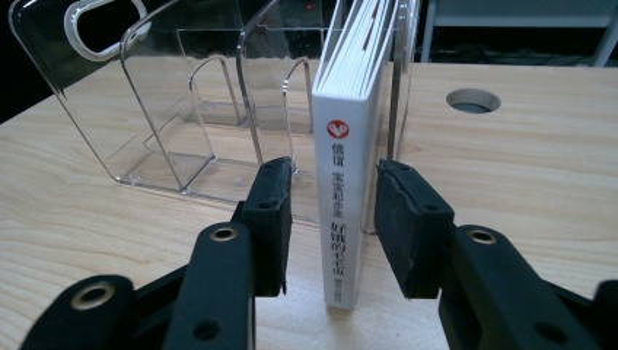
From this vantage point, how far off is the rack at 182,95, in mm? 237 mm
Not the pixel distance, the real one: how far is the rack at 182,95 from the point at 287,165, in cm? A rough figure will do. 17 cm
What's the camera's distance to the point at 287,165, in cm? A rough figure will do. 10 cm
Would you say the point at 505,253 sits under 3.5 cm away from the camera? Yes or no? No
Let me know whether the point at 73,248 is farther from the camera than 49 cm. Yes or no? No
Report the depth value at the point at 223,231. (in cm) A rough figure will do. 7 cm
